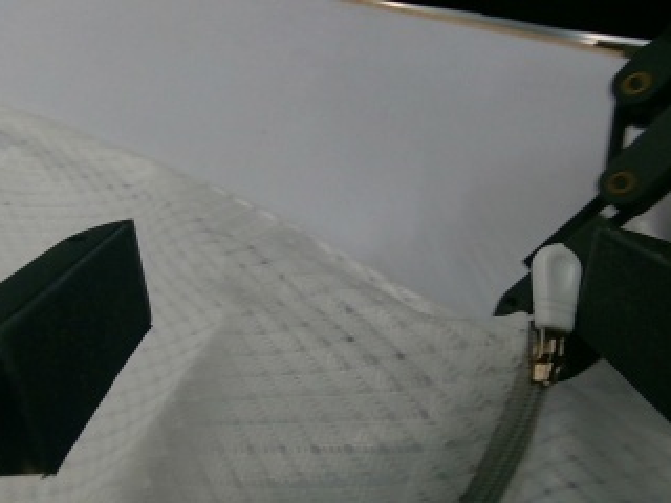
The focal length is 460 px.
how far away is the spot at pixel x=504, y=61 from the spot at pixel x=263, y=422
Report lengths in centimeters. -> I'd say 21.6 centimeters.
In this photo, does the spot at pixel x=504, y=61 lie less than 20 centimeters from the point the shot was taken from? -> No.
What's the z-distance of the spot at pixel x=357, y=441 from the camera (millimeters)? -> I'd say 131 millimeters.
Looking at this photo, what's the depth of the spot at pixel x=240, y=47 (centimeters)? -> It's 24.3 centimeters away.
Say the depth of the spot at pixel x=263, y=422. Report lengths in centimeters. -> It's about 13.6 centimeters away.
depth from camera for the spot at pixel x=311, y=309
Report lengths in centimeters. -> Roughly 16.4 centimeters from the viewpoint.
